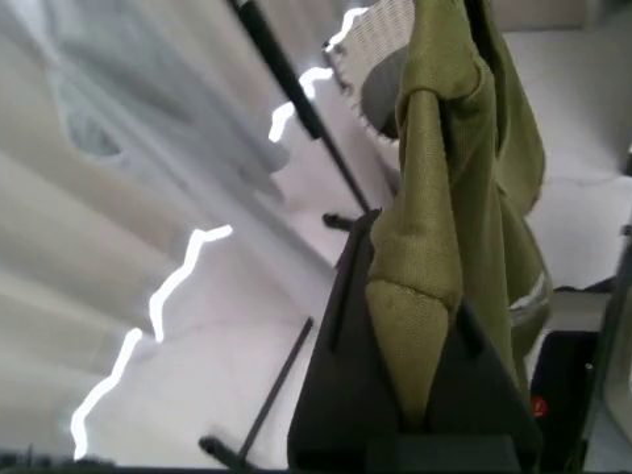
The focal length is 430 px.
From the viewpoint of this photo, pixel (208,267) is 1.45m away.
Along the camera's viewing axis, pixel (558,61) is 1.32m out.
Along the camera's viewing axis, pixel (191,20) is 1.29m out.
The distance from the camera to pixel (125,291) exceeds that to pixel (32,266) by 0.23m.
In this image, the depth of pixel (140,331) is roughly 1.37m.
The camera sees pixel (381,98) at a depth of 1.20m.
